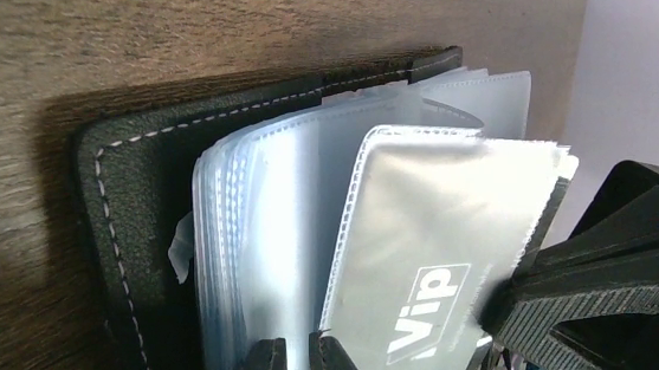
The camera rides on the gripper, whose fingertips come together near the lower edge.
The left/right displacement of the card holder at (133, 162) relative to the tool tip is 2.3 centimetres left.
